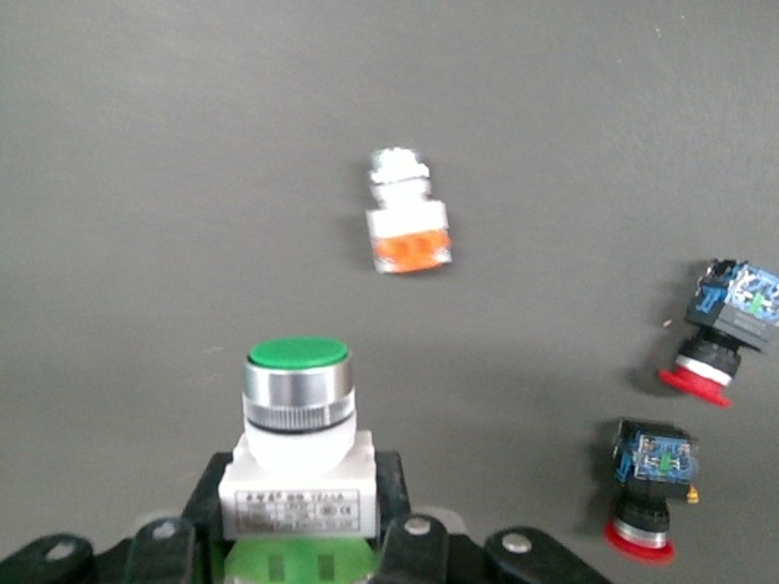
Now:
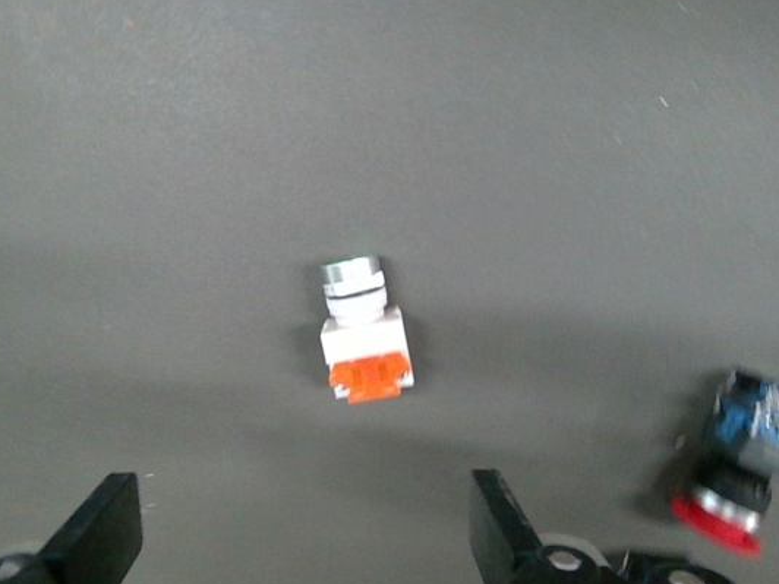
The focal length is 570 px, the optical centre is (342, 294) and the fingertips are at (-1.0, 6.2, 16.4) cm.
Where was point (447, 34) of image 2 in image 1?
out of view
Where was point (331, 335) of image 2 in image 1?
[382, 214]
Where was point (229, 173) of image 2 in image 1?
[297, 84]
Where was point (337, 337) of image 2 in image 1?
[387, 215]
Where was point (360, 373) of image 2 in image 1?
[405, 246]
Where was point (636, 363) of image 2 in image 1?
[631, 254]
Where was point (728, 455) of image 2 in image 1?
[707, 324]
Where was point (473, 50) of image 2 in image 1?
out of view
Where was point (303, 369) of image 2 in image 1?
[354, 254]
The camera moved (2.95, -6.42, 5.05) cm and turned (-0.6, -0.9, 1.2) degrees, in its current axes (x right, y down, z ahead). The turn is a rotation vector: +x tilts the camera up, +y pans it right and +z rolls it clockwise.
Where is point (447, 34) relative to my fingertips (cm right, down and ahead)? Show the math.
Same point in image 1: out of view, so can't triangulate
Estimated depth ≈ 24.9 cm
Right of the camera = (x − centre x) × depth ÷ focal length = (447 − 342) × 24.9 ÷ 570 = 4.6 cm
Down from the camera = (y − centre y) × depth ÷ focal length = (34 − 294) × 24.9 ÷ 570 = -11.4 cm
From the fingertips = (right, down, depth) − fingertips = (4.6, -11.4, 24.9) − (-1.0, 6.2, 16.4) = (5.6, -17.6, 8.5) cm
Is that point where the fingertips would close? no
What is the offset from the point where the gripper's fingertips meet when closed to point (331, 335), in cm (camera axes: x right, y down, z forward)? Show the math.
Same point in image 1: (382, 214)
Lens distortion: small
With the camera's turn undone = (382, 214) rotated by (0.6, 0.9, -1.2) degrees = (389, 207)
Shift in y = 207 − 335 = -128 px
Pixels from centre = 207 − 294 = -87 px
Depth = (focal length × move down − pixels from centre × move ahead) ÷ shift = (570 × (-6.42) − (-87) × 5.05) ÷ (-128) = (-3659.4 − (-439.35)) ÷ (-128) = -3220.05 ÷ (-128) = 25.2 cm
Right of the camera = (x − centre x) × depth ÷ focal length = (331 − 342) × 25.2 ÷ 570 = -0.5 cm
Down from the camera = (y − centre y) × depth ÷ focal length = (335 − 294) × 25.2 ÷ 570 = 1.8 cm
From the fingertips = (right, down, depth) − fingertips = (-0.5, 1.8, 25.2) − (-1.0, 6.2, 16.4) = (0.5, -4.4, 8.8) cm
Is that point where the fingertips would close? no
